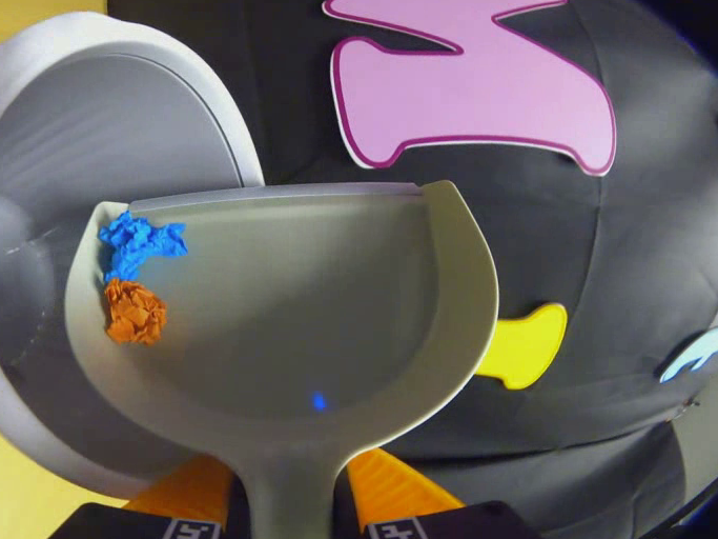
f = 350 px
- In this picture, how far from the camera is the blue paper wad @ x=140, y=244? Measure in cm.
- 16 centimetres
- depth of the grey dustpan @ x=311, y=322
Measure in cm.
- 18 centimetres
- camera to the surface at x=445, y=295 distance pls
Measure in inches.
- 8 inches
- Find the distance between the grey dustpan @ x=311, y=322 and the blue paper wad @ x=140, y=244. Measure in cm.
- 11 centimetres
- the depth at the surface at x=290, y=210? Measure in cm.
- 18 centimetres
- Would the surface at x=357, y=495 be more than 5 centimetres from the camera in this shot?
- Yes
